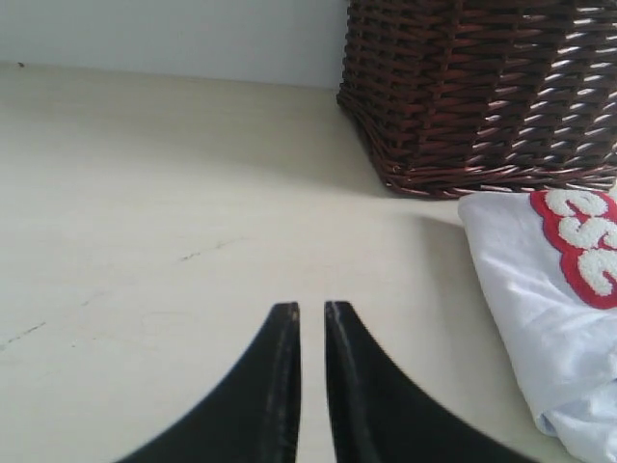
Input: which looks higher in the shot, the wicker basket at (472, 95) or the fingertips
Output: the wicker basket at (472, 95)
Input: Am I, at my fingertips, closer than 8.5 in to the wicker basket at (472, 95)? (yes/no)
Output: no
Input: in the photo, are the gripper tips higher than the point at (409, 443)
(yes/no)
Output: yes
